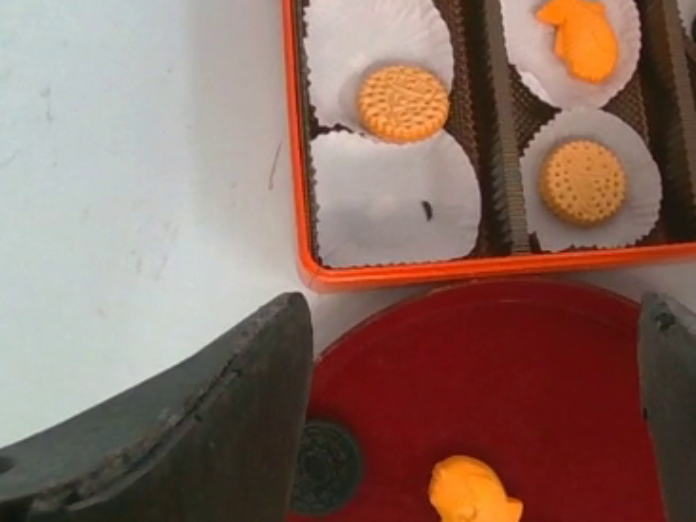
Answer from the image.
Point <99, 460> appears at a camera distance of 8.1cm.
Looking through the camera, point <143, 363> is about 41.8cm away.
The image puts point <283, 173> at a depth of 43.7cm.
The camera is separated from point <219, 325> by 42.3cm.
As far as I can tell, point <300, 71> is 40.2cm from the camera.
